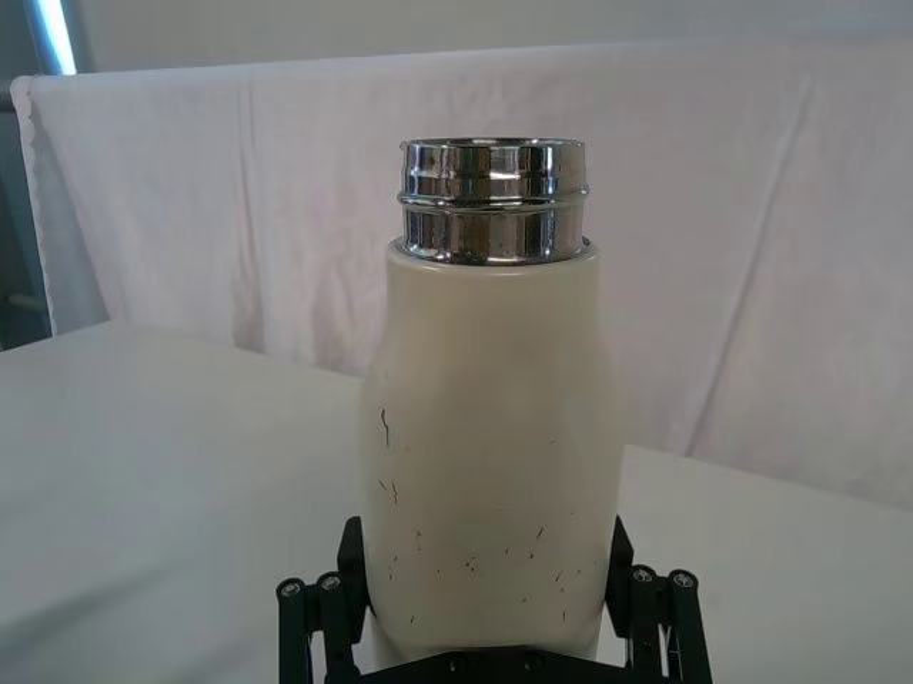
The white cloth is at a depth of 420 mm.
